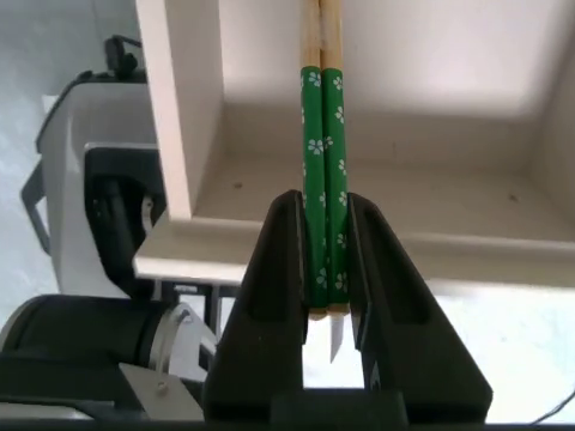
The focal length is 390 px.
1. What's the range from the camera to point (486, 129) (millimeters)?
Roughly 398 millimeters.
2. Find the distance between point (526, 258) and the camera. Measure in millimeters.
Roughly 308 millimeters.
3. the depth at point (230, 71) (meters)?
Roughly 0.391 meters.
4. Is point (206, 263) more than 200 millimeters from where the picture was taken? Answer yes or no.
Yes.
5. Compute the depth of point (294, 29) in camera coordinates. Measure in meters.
Roughly 0.363 meters.
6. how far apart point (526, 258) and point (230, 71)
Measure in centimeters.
Roughly 31.6 centimeters.
